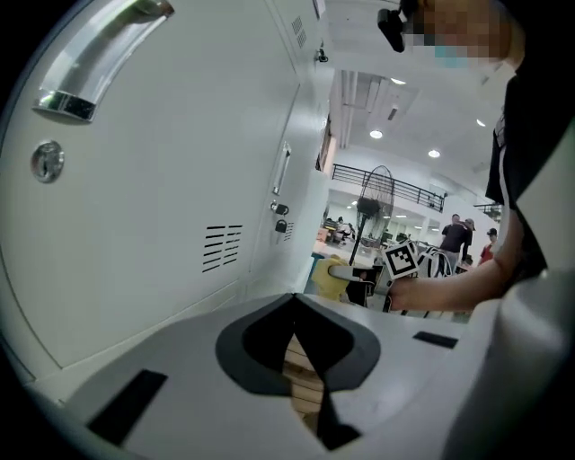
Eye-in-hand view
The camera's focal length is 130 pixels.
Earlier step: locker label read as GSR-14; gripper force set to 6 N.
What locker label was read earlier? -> It was GSR-14.
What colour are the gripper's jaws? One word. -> Black
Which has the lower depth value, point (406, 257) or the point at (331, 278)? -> point (406, 257)
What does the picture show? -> A wide-angle view from a gripper beside pale metal lockers, with a person on the right holding a device with a black-and-white square marker.
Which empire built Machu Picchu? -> Machu Picchu was built by the Inca Empire.
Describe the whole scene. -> A gripper with dark jaws is in the foreground, next to pale metal cabinets with handles, locks and vents. On the right, a person in dark clothing reaches out an arm near a black-and-white square marker. Behind them is a bright, open indoor space with ceiling lights, an upper railing and other people.
